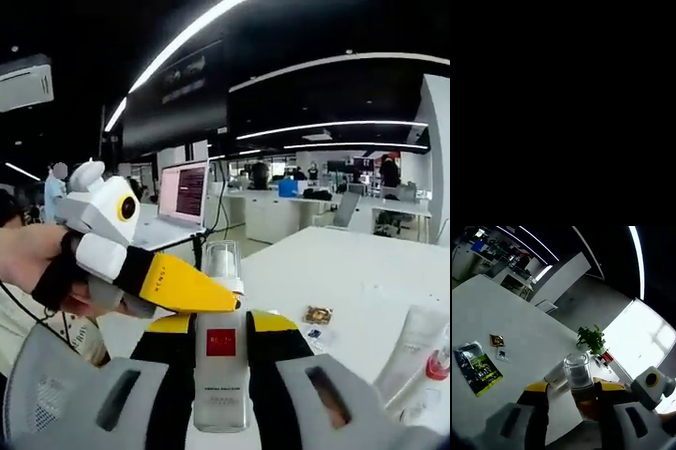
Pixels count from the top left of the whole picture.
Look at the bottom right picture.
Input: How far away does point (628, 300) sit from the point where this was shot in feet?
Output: 7.7 feet.
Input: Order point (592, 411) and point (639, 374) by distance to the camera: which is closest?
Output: Point (592, 411).
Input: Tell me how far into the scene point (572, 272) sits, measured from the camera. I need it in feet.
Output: 8.3 feet.
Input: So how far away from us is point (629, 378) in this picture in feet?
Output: 5.9 feet.
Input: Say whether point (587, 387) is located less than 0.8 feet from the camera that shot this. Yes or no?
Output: Yes.
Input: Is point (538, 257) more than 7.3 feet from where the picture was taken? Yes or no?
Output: Yes.
